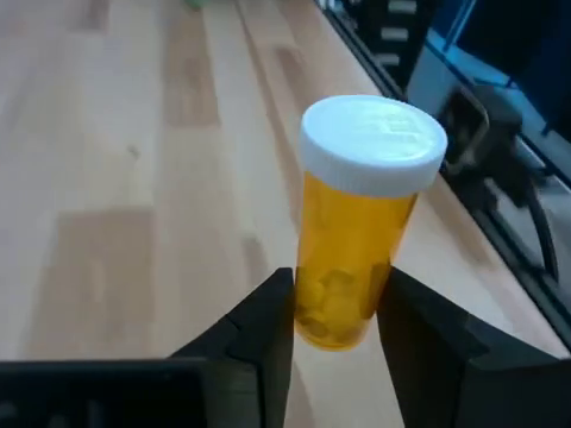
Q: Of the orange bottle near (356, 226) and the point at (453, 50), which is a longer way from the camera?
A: the point at (453, 50)
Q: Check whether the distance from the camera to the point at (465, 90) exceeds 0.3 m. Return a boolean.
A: false
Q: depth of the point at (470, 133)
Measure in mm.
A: about 232 mm
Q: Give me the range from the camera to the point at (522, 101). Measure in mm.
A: about 2344 mm
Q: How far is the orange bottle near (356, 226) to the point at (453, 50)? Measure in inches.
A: about 124.3 in
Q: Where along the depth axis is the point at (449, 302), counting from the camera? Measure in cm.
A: about 8.0 cm
